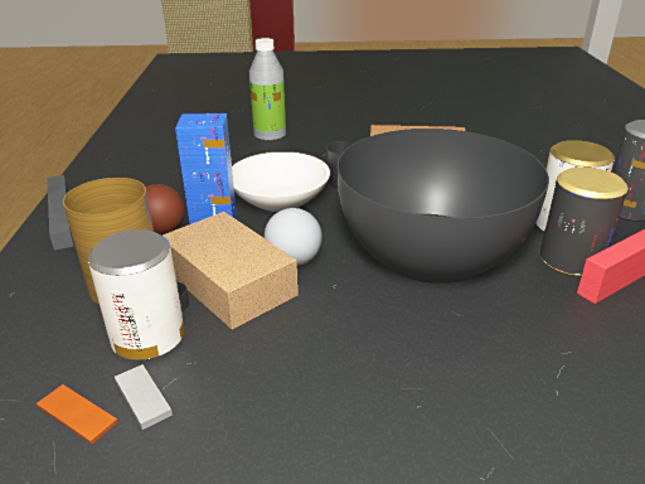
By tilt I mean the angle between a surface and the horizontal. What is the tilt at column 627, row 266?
90°.
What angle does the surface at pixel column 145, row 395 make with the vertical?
90°.
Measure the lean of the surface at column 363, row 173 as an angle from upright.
14°.
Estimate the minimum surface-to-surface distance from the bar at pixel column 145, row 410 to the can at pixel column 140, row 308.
1.0 centimeters.
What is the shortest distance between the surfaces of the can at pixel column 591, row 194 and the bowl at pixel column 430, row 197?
1.2 centimeters.
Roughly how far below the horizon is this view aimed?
32°.
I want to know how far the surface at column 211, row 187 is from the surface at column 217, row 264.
14.7 centimeters.
